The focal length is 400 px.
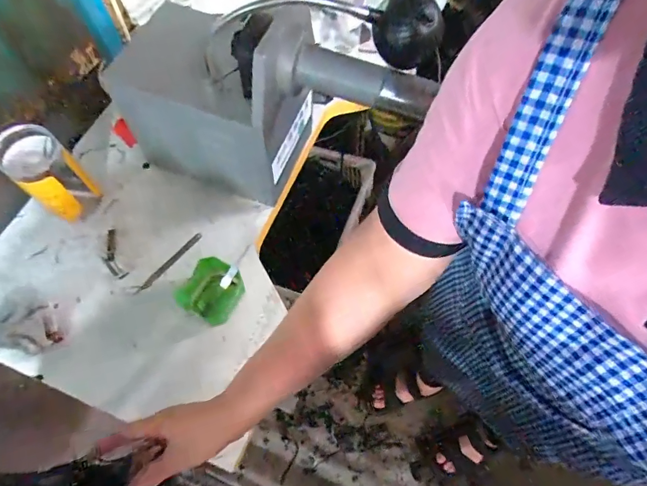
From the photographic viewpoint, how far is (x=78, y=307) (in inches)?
25.63

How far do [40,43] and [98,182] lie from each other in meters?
0.509

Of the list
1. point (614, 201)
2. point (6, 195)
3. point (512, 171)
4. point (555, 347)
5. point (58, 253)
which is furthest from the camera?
point (6, 195)

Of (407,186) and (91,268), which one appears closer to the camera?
(407,186)

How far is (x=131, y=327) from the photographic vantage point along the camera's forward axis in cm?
65.7

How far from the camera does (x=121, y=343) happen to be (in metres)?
0.647

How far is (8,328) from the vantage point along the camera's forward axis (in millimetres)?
599

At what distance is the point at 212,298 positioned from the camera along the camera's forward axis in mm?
640

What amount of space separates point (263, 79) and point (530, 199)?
39.4 cm

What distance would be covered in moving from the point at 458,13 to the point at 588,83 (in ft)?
3.823

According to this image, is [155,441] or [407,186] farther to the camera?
[155,441]

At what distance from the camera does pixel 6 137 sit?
55.9 cm

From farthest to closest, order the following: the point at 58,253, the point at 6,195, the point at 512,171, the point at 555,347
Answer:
the point at 6,195 → the point at 58,253 → the point at 555,347 → the point at 512,171

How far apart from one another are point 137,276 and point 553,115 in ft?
2.127

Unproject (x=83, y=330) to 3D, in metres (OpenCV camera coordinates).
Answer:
(-0.386, 0.140, 0.636)

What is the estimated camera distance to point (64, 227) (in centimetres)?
70.8

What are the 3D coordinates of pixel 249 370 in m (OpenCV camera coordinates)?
(-0.078, 0.135, 0.420)

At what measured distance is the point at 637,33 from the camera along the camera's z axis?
189mm

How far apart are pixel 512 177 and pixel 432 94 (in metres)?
0.309

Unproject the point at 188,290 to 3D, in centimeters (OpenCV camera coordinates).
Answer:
(-21.4, 7.5, 62.6)

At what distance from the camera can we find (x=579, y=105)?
0.692ft

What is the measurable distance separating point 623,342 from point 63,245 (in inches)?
31.41

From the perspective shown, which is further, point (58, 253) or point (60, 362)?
point (58, 253)
